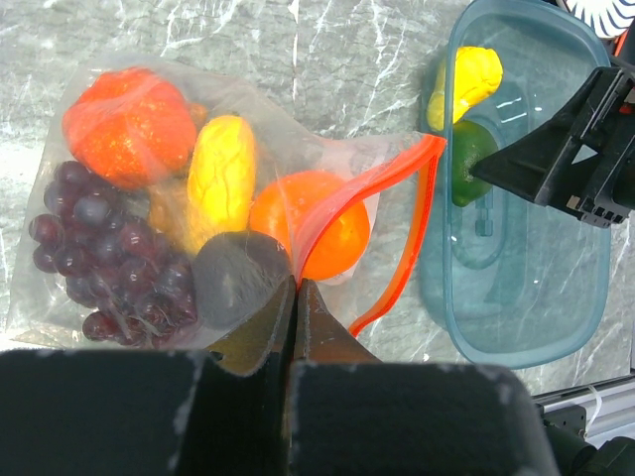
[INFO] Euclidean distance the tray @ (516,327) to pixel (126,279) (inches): 18
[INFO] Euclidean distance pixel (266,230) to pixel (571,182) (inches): 9
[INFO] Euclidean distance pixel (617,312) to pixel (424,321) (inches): 15
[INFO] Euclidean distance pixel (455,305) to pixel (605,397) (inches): 14
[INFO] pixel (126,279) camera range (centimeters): 24
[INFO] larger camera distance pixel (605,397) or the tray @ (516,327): pixel (605,397)
